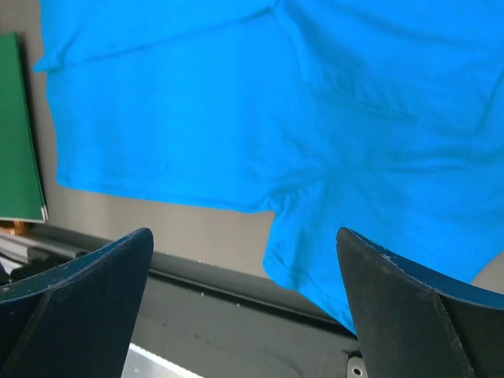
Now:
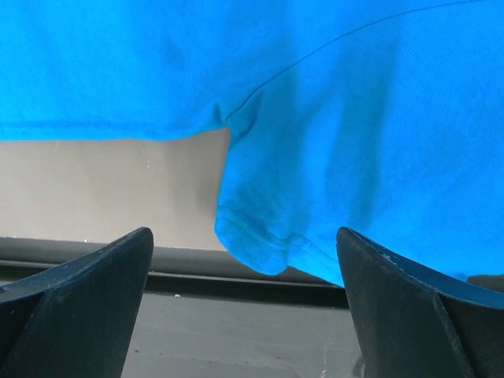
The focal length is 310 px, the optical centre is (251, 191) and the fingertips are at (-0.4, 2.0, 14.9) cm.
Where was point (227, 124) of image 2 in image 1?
[273, 208]
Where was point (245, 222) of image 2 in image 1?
[276, 258]
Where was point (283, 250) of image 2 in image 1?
[292, 275]
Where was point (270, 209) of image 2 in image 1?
[286, 250]
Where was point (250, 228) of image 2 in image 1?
[277, 260]
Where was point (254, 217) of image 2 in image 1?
[280, 255]
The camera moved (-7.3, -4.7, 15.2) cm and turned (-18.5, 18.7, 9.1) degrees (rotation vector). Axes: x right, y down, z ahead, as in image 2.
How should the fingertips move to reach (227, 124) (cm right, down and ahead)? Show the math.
Match in image 1: (273, 208)
Lens distortion: small
Corrected for the turn = (273, 208) rotated by (18.5, -18.7, -9.1) degrees = (163, 109)
Parallax in x = 163 - 227 = -64 px
Pixels from centre = 163 - 251 = -88 px
Depth = (focal length * move right - pixels from centre * move ahead) / parallax = (310 * (-7.3) - (-88) * 15.2) / (-64) = (-2263 - (-1337.6)) / (-64) = -925.4 / (-64) = 14.5 cm
Right of the camera = (x - centre x) * depth / focal length = (227 - 251) * 14.5 / 310 = -1.1 cm
Down from the camera = (y - centre y) * depth / focal length = (124 - 191) * 14.5 / 310 = -3.1 cm
From the fingertips = (right, down, depth) - fingertips = (-1.1, -3.1, 14.5) - (-0.4, 2.0, 14.9) = (-0.7, -5.1, -0.4) cm
Between the fingers? no
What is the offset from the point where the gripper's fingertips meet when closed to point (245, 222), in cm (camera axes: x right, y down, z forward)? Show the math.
Match in image 1: (276, 258)
Lens distortion: small
Corrected for the turn = (276, 258) rotated by (18.5, -18.7, -9.1) degrees = (176, 160)
Parallax in x = 176 - 245 = -69 px
Pixels from centre = 176 - 251 = -75 px
Depth = (focal length * move right - pixels from centre * move ahead) / parallax = (310 * (-7.3) - (-75) * 15.2) / (-69) = (-2263 - (-1140)) / (-69) = -1123 / (-69) = 16.3 cm
Right of the camera = (x - centre x) * depth / focal length = (245 - 251) * 16.3 / 310 = -0.3 cm
Down from the camera = (y - centre y) * depth / focal length = (222 - 191) * 16.3 / 310 = 1.6 cm
From the fingertips = (right, down, depth) - fingertips = (-0.3, 1.6, 16.3) - (-0.4, 2.0, 14.9) = (0.1, -0.4, 1.4) cm
Between the fingers? maybe
